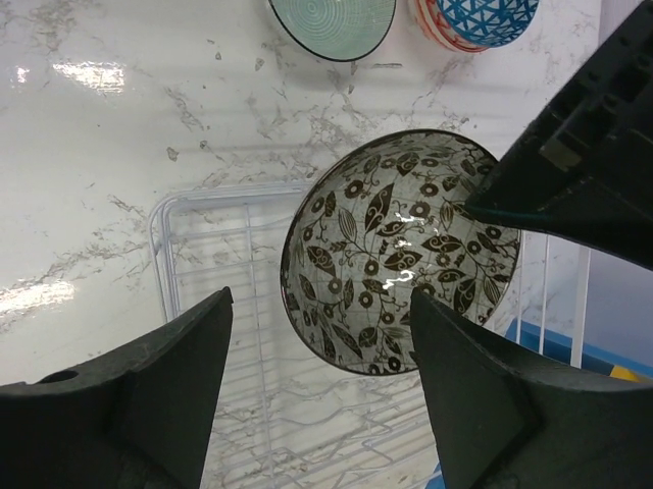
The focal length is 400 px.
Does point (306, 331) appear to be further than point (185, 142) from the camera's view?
No

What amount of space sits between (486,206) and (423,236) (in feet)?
0.148

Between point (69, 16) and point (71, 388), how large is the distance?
0.300 m

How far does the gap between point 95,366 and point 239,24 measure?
31.2 cm

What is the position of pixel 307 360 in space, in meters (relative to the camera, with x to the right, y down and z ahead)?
(-0.017, 0.115, 0.399)

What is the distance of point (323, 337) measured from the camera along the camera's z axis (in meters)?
0.188

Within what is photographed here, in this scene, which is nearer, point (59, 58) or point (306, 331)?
point (306, 331)

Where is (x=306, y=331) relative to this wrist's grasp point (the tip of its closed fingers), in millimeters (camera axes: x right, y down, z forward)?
(-6, 17, 27)

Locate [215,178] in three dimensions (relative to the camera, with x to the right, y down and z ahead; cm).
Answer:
(-9.0, -5.5, 32.9)

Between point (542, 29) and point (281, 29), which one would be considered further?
point (542, 29)

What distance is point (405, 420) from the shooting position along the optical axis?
47.7 centimetres

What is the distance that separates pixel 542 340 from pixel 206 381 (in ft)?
1.622

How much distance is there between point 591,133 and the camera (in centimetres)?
10.0

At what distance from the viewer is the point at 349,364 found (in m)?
0.188

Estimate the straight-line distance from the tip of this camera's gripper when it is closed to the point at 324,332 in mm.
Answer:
48

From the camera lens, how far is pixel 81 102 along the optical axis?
278mm

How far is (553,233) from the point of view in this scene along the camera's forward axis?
0.535ft

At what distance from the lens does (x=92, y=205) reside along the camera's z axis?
0.955 ft

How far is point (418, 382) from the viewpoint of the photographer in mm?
477

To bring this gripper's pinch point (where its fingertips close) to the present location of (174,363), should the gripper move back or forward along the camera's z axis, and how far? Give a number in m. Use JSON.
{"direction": "back", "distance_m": 0.057}

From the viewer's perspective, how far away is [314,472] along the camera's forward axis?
1.390 ft

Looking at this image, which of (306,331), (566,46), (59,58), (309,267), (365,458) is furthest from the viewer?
(566,46)

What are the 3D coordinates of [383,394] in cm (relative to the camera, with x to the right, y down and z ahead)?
(6.7, 17.1, 45.4)

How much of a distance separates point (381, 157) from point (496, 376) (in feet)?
0.407

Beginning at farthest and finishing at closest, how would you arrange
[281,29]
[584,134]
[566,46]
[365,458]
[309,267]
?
[566,46], [365,458], [281,29], [309,267], [584,134]

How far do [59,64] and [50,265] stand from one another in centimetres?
14.0

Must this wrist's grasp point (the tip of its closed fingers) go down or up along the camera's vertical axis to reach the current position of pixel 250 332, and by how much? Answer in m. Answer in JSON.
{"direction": "down", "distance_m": 0.059}
